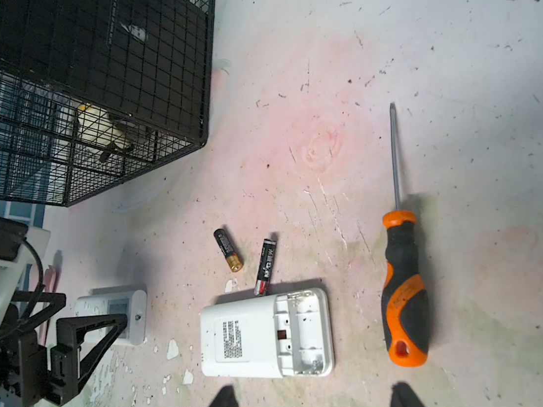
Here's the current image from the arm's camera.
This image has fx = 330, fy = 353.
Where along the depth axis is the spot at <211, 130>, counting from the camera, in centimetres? 36.6 cm from the camera.
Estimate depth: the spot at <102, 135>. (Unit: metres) I'd say 0.416 m.
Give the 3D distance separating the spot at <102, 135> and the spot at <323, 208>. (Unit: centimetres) About 29.9 cm apart.
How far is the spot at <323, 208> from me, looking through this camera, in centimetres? It's 24.7 cm away.
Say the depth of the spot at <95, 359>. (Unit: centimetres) The depth is 31.8 cm.
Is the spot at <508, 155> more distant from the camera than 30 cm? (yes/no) No.
